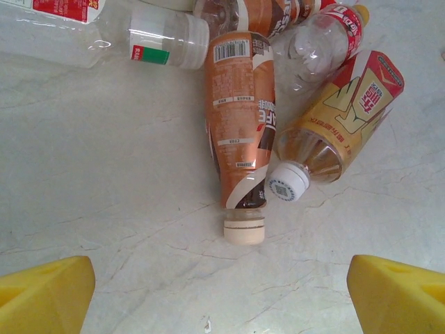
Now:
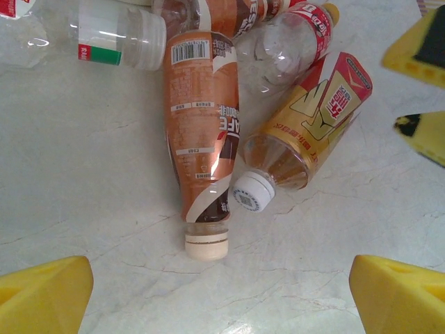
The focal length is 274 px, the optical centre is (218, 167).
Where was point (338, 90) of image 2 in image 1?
[370, 86]
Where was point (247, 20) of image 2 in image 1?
[280, 22]
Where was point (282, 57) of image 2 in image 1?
[315, 56]
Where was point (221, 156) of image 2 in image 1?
[259, 147]
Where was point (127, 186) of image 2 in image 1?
[171, 175]
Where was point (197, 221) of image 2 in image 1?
[237, 207]
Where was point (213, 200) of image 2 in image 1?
[251, 188]
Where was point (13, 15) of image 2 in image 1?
[85, 21]
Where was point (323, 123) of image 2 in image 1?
[356, 117]
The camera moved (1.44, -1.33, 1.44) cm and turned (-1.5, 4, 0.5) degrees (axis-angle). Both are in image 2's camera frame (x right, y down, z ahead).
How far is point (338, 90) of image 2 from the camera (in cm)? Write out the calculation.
Match in image 1: (370, 86)
Lens distortion: small
Without the rotation = (370, 86) rotated by (1.5, -4, -0.5) degrees = (346, 80)
Parallax in y = 80 - 90 = -10 px
Pixels from centre = 80 - 167 = -87 px
Depth = (focal length * move down - pixels from centre * move ahead) / parallax = (274 * (-1.33) - (-87) * 1.44) / (-10) = (-364.42 - (-125.28)) / (-10) = -239.14 / (-10) = 23.9 cm
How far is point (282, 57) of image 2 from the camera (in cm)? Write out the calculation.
Match in image 1: (315, 56)
Lens distortion: small
Without the rotation = (315, 56) rotated by (1.5, -4, -0.5) degrees = (294, 49)
Parallax in x = 294 - 282 = 12 px
Pixels from centre = 294 - 218 = 76 px
Depth = (focal length * move right - pixels from centre * move ahead) / parallax = (274 * 1.44 - 76 * 1.44) / 12 = (394.56 - 109.44) / 12 = 285.12 / 12 = 23.8 cm
